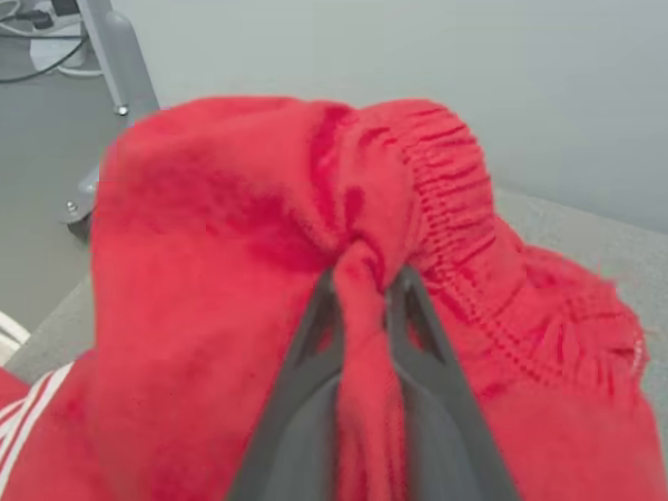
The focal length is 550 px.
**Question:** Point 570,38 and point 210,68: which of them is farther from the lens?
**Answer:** I'd go with point 210,68.

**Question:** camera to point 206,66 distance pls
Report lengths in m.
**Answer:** That's 0.694 metres.

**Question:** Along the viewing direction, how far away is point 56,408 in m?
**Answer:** I'd estimate 0.185 metres.

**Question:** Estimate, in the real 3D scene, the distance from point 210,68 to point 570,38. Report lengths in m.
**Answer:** Close to 0.429 metres.

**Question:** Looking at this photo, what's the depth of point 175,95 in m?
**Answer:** I'd estimate 0.760 metres.

